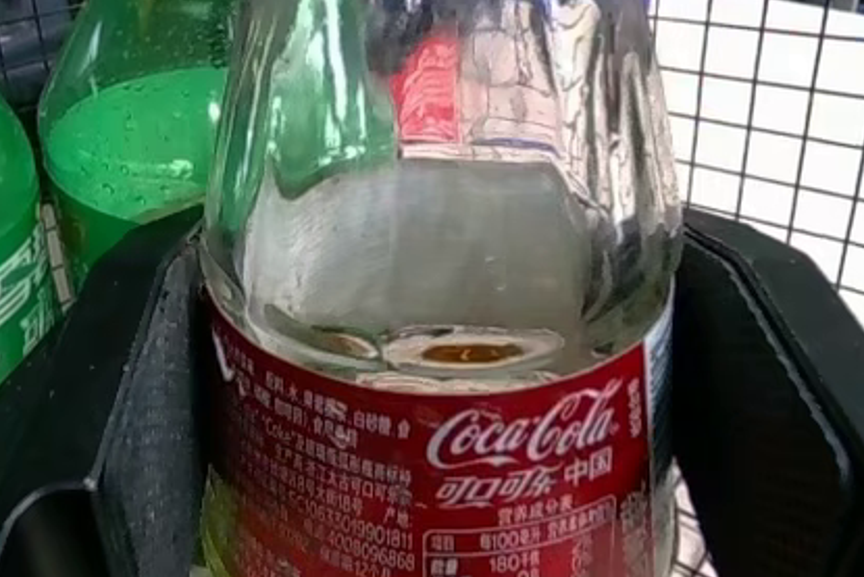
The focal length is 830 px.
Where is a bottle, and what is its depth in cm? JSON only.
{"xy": [511, 440], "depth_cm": 6.6}
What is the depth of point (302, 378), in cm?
6.9
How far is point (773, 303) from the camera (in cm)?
7.0
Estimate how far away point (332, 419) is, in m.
0.068
